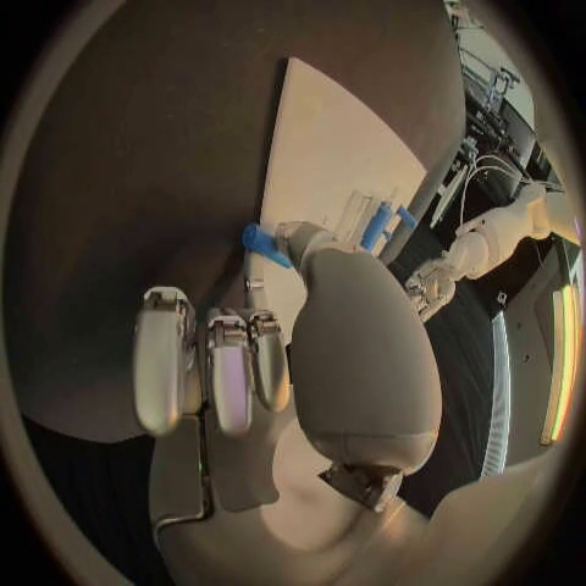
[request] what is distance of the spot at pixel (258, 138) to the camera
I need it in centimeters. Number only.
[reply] 8.5
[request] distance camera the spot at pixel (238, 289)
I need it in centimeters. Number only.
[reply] 16.1
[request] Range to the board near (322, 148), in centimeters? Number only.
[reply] 10.6
